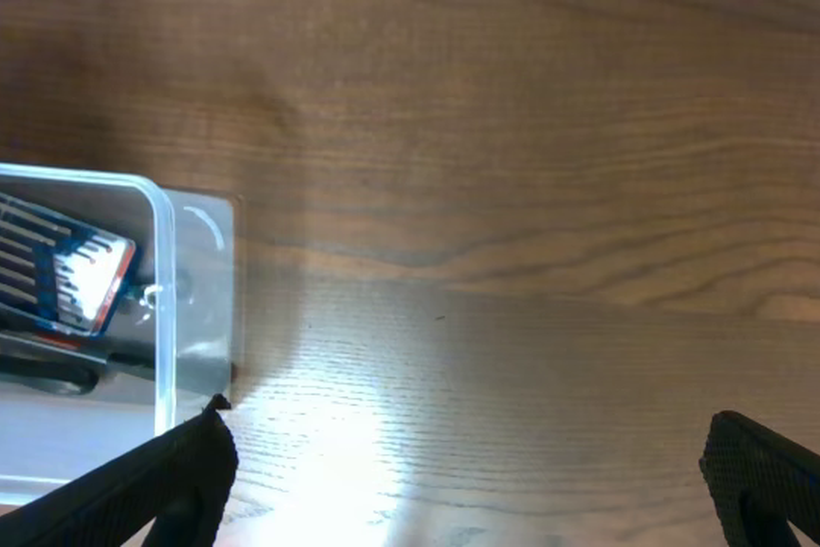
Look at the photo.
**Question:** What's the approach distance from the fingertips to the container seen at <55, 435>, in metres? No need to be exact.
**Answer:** 0.21

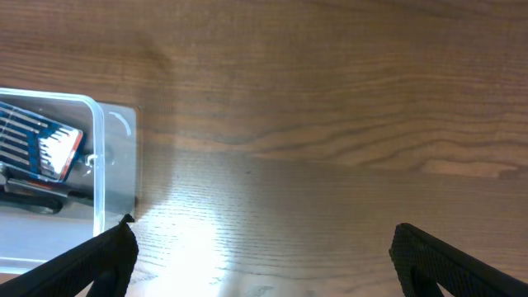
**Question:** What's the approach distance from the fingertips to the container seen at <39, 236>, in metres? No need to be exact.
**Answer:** 0.21

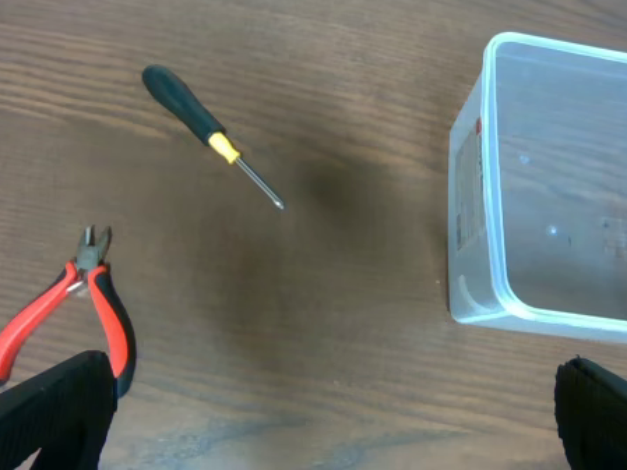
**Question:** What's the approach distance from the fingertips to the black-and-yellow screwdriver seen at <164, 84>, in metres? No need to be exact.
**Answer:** 0.28

